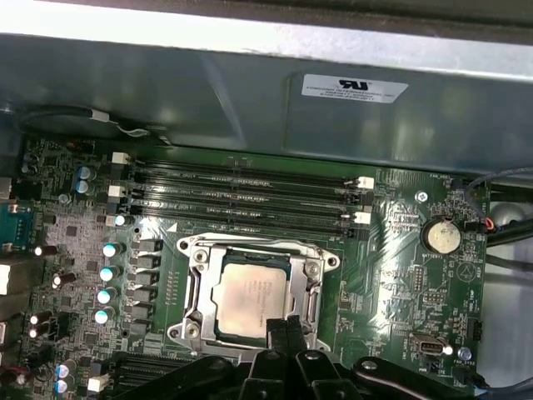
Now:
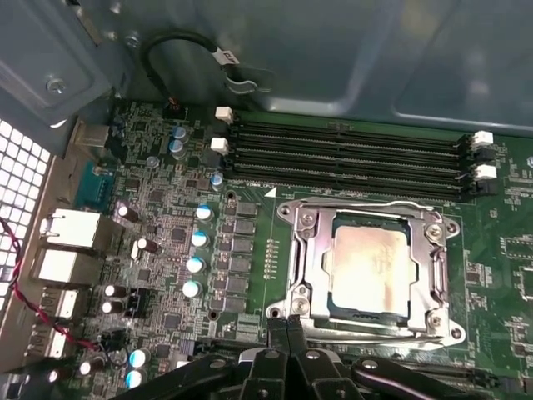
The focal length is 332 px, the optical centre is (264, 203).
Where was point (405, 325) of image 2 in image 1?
hidden
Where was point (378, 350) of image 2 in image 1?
hidden
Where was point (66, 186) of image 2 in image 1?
out of view
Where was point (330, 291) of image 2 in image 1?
[217, 319]
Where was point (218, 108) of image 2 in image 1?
[114, 154]
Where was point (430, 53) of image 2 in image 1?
[290, 129]
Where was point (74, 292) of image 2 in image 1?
[3, 324]
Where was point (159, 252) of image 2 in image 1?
[77, 282]
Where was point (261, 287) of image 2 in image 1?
[164, 312]
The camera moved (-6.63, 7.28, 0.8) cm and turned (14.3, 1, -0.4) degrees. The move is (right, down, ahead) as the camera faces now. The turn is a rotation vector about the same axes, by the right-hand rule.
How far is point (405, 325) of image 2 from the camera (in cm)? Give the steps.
Match in image 1: hidden, so can't triangulate
Estimated depth ≈ 16.5 cm
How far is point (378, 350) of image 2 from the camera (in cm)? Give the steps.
Match in image 1: hidden, so can't triangulate
Estimated depth ≈ 16.6 cm
